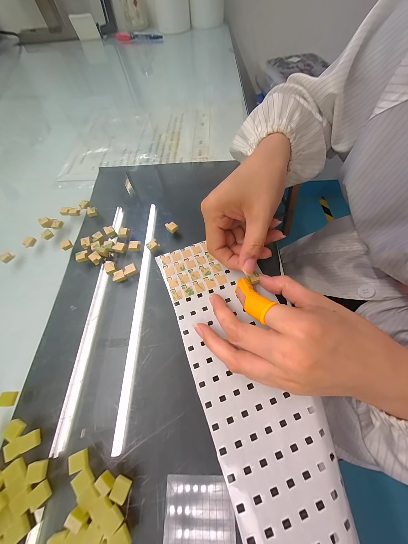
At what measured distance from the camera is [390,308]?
0.27 meters

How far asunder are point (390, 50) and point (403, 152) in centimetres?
9.8

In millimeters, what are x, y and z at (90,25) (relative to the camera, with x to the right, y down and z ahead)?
(-292, -631, 488)

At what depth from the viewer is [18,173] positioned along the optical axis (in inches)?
23.43

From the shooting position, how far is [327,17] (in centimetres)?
70.9

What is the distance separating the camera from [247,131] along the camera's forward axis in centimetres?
21.1

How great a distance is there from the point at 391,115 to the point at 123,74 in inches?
30.90

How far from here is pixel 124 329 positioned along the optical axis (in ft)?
3.01

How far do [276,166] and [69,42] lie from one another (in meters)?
0.78

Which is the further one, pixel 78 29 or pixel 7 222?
pixel 7 222

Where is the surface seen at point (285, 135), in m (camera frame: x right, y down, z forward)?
(0.079, -0.132, 0.184)

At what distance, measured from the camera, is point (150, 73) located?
0.64 m

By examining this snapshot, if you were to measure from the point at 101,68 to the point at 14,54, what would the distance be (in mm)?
226

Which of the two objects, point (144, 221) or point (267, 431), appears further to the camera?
point (144, 221)

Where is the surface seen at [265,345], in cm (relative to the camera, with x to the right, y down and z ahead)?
(4.2, 5.0, 13.0)

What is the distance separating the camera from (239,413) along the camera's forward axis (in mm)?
145

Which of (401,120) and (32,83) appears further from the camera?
(32,83)

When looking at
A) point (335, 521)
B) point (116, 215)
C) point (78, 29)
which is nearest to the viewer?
point (335, 521)

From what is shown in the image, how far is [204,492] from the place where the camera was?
5.574 feet

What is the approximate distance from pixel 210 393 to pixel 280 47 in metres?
1.19

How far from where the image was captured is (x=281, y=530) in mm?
116

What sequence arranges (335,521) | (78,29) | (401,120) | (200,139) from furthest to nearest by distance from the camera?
(78,29)
(200,139)
(401,120)
(335,521)

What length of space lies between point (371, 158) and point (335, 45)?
3.437ft
